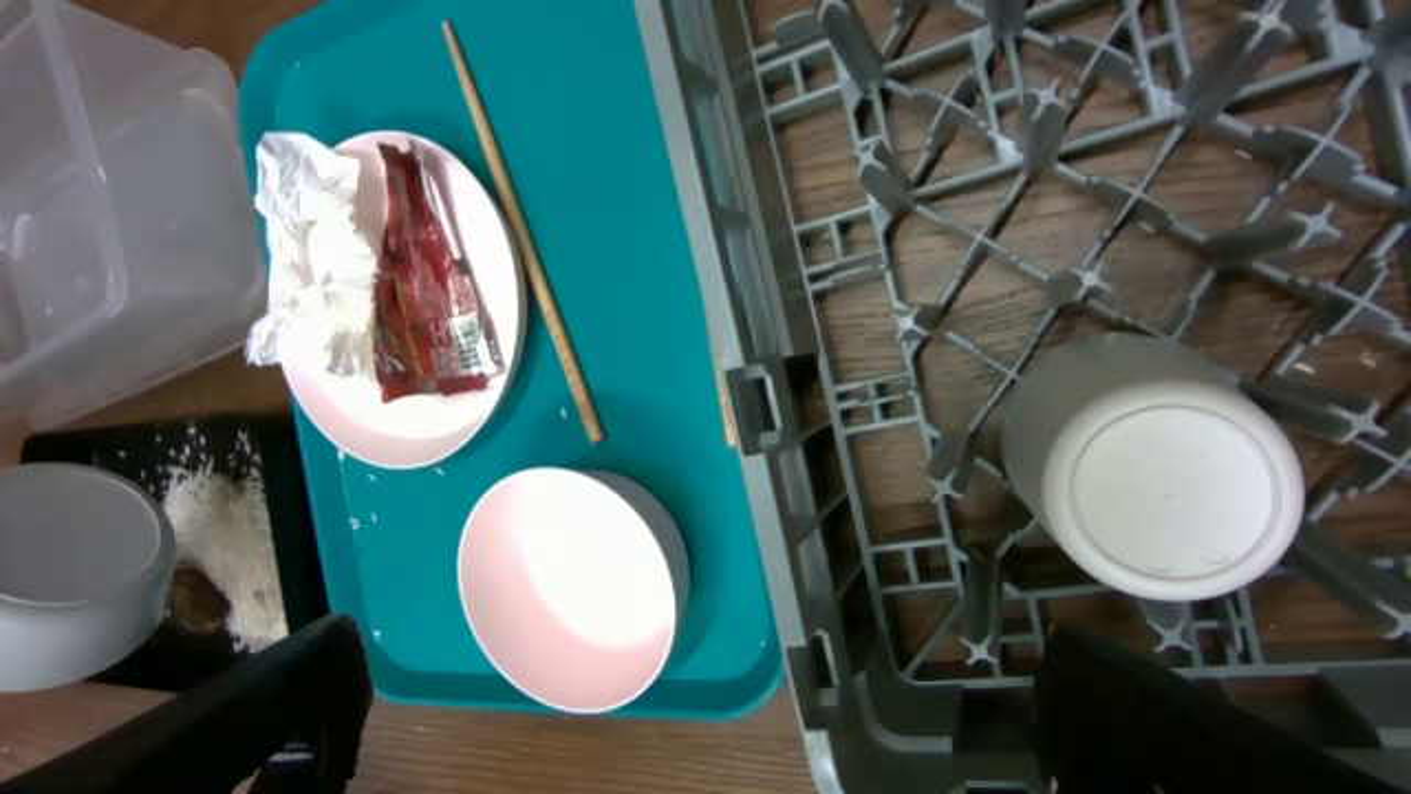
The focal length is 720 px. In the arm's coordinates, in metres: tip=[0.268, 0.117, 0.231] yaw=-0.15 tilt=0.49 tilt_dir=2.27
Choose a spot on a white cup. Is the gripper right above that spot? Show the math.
White cup: at (1154, 470)
Spot straight below the gripper: (899, 421)
Offset right in the image: about 0.073 m
Offset up in the image: about 0.008 m (as if seen from straight overhead; perspective puts the point's pixel below the landing spot)
Image right, in the arm's axes = (cos(yaw), sin(yaw)) = (cos(-0.15), sin(-0.15)) = (0.989, -0.149)
Image up, in the arm's axes = (-sin(yaw), cos(yaw)) = (0.149, 0.989)
Move = offset right * image right + offset up * image up = 0.073 * (0.989, -0.149) + 0.008 * (0.149, 0.989) = (0.073, -0.003) m
Target = tip + move = (0.268, 0.117) + (0.073, -0.003) = (0.341, 0.114) m
Length of the move = sqrt(0.073^2 + (-0.003)^2) = 0.073 m
Lined up (within 0.02 m)? 0.073 >= 0.02, so no
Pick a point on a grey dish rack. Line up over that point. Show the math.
Grey dish rack: at (909, 676)
Spot straight below the gripper: (899, 421)
Offset right in the image: about 0.009 m
Offset up in the image: about -0.109 m
Image right, in the arm's axes = (cos(yaw), sin(yaw)) = (cos(-0.15), sin(-0.15)) = (0.989, -0.149)
Image up, in the arm's axes = (-sin(yaw), cos(yaw)) = (0.149, 0.989)
Move = offset right * image right + offset up * image up = 0.009 * (0.989, -0.149) + (-0.109) * (0.149, 0.989) = (-0.007, -0.109) m
Target = tip + move = (0.268, 0.117) + (-0.007, -0.109) = (0.261, 0.008) m
Length of the move = sqrt((-0.007)^2 + (-0.109)^2) = 0.109 m
Lined up before the move (within 0.02 m)? 0.109 >= 0.02, so no
